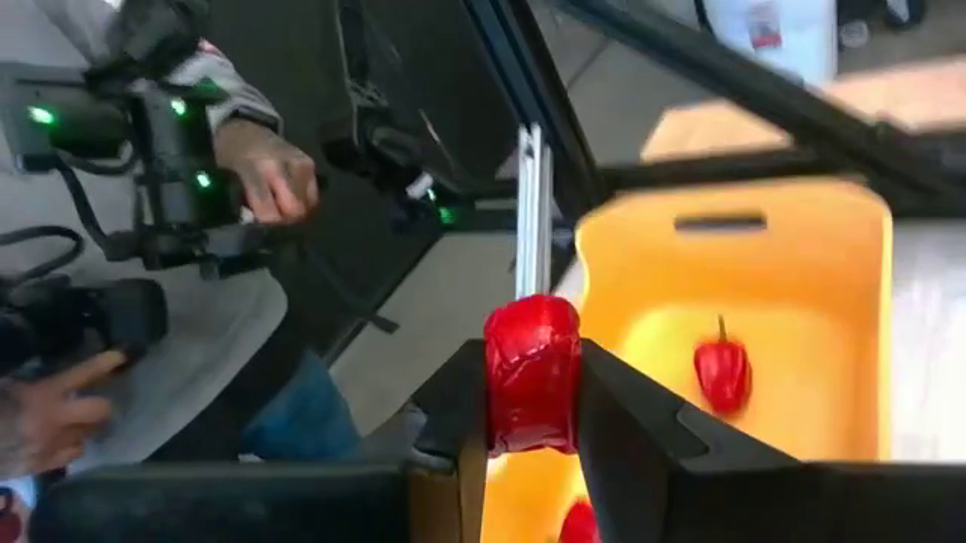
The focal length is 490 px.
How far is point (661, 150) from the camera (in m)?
0.46
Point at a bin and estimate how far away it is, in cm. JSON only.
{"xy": [846, 272], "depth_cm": 23.2}
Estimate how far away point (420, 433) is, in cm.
6.4
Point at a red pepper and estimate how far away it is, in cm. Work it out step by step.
Location: (532, 376)
Endpoints: (530, 296), (537, 448)
Span in pixels = √((537 - 530)² + (448 - 296)²) = 152 px
Physical span ≈ 3.0 cm
Depth = focal length × physical span / span in pixels = 490 × 3.0 / 152 = 9.7 cm
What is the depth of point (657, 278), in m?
0.29
